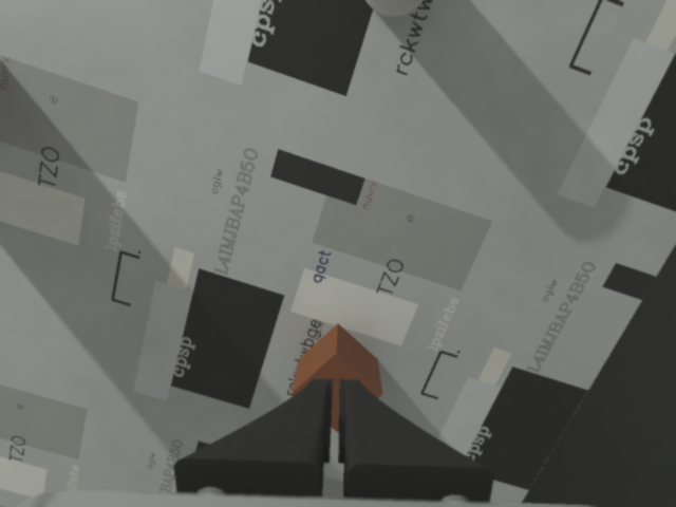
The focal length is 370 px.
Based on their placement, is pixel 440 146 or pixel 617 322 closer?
pixel 440 146

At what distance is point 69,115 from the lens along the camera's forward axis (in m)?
0.18

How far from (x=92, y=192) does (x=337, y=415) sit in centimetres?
17.0

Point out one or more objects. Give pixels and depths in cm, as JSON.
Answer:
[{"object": "cube", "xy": [337, 364], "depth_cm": 18.1}]

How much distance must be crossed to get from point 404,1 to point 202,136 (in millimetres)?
109

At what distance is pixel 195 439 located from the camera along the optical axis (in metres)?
0.23

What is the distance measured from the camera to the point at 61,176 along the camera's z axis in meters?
0.19

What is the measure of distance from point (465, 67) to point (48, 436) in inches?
12.63

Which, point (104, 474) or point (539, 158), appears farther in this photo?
point (104, 474)

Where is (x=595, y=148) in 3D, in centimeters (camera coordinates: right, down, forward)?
(12.5, -5.1, 18.1)

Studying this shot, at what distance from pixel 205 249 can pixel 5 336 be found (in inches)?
5.23

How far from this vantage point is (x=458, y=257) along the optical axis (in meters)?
0.20

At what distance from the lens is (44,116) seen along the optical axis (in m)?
0.18

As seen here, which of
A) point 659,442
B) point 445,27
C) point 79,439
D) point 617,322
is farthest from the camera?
point 659,442

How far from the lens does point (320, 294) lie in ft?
0.67

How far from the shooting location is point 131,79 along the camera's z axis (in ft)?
0.58

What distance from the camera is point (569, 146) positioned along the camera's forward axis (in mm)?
182

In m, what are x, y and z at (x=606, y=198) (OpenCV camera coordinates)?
(0.135, -0.028, 0.188)
